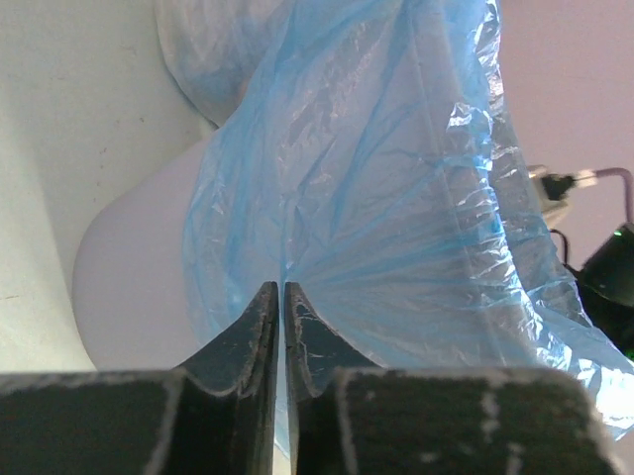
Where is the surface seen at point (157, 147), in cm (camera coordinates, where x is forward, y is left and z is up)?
(38.1, 14.8, 8.2)

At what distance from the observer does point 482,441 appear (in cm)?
3.1

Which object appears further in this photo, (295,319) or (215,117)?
(215,117)

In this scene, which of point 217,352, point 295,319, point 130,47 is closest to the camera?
point 217,352

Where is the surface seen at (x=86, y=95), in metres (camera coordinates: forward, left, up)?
(0.329, 0.186, 0.115)

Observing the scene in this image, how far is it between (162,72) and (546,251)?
37.3 centimetres

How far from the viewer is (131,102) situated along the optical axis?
367mm

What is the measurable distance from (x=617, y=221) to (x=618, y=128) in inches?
5.87

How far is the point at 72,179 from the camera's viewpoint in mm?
301

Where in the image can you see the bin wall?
[129,277]

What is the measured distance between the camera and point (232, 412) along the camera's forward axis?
4.4 centimetres

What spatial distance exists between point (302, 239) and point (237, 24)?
0.291 metres

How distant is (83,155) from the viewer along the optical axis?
0.313 metres

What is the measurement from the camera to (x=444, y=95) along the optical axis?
0.135 m

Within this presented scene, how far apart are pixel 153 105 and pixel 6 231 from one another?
0.186m

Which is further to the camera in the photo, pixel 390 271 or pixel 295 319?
pixel 390 271

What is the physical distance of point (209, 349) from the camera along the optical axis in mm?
86

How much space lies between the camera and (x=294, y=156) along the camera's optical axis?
152 millimetres

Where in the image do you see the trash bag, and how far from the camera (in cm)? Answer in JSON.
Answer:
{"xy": [386, 198], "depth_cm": 13.8}
